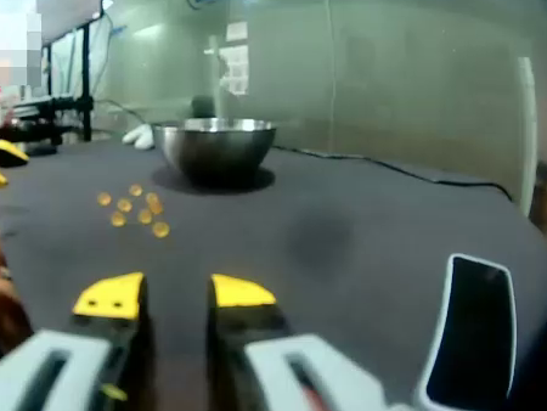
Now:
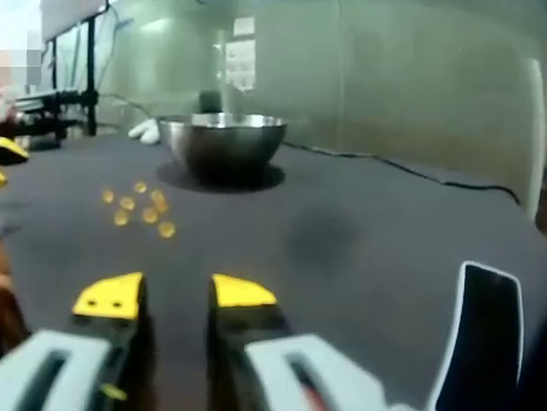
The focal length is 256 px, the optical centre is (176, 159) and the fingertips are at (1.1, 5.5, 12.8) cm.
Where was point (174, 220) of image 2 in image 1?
[167, 221]
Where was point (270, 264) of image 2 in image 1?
[266, 264]
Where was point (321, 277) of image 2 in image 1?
[317, 278]
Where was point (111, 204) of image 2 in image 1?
[107, 207]
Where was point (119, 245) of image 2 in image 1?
[117, 246]
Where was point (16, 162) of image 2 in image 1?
[16, 165]
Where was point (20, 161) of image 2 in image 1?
[20, 163]
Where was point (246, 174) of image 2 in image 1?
[237, 177]
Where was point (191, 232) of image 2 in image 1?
[186, 233]
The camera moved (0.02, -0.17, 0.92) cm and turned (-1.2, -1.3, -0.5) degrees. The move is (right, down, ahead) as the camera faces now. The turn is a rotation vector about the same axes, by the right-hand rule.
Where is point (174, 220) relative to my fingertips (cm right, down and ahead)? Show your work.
Same point in image 1: (167, 221)
Lens distortion: small
Corrected for the turn = (167, 221) rotated by (1.2, 1.3, 0.5) degrees = (172, 215)
Shift in y = 215 - 220 = -5 px, too small to triangulate
Depth ≈ 26.1 cm
Right of the camera ≈ -0.3 cm
Down from the camera ≈ 6.4 cm
From the fingertips = (right, down, depth) - fingertips = (-0.3, 6.4, 26.1) - (1.1, 5.5, 12.8) = (-1.4, 0.9, 13.3) cm
Would closing now pinch that exact spot? no
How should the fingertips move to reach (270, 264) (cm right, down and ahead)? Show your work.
Same point in image 1: (266, 264)
Lens distortion: too large to triangulate
Depth ≈ 18.0 cm
Right of the camera ≈ 7.4 cm
Down from the camera ≈ 8.3 cm
From the fingertips = (right, down, depth) - fingertips = (7.4, 8.3, 18.0) - (1.1, 5.5, 12.8) = (6.3, 2.8, 5.2) cm
Would closing now pinch that exact spot? no
